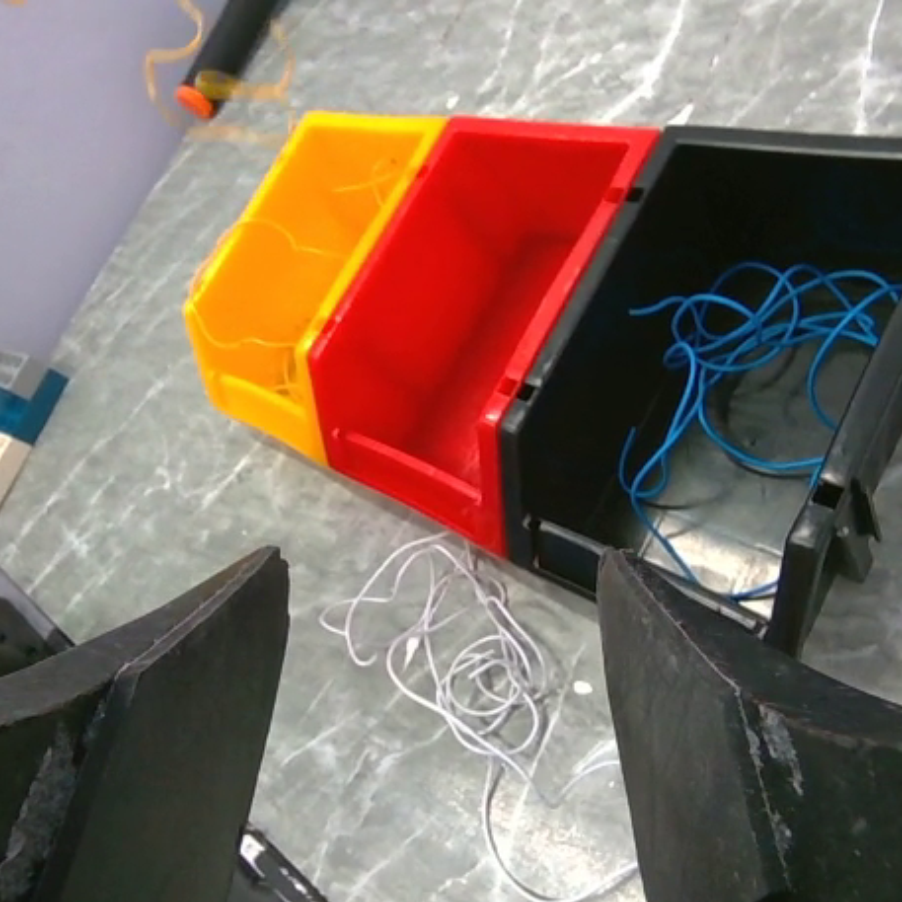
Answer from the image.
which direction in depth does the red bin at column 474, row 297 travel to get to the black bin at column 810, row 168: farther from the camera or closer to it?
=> Closer
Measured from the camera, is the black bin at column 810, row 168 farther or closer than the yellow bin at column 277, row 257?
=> Closer
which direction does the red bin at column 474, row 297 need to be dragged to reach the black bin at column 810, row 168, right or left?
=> Right
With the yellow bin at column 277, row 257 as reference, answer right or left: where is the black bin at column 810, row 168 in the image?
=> Right
